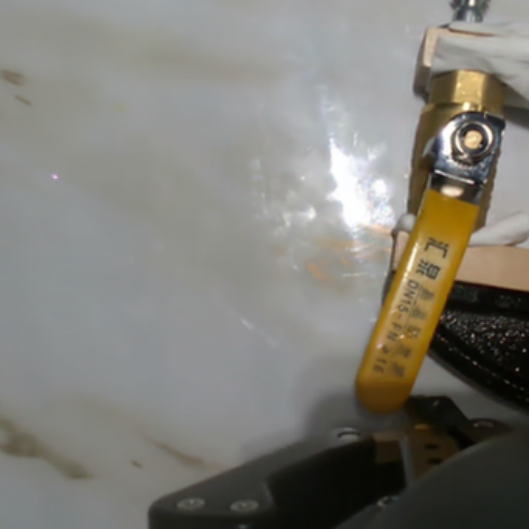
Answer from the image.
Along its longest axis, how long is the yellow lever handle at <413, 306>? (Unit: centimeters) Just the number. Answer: 7.2
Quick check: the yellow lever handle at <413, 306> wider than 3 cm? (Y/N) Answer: N.
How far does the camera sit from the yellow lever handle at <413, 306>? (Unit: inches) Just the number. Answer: 8.5
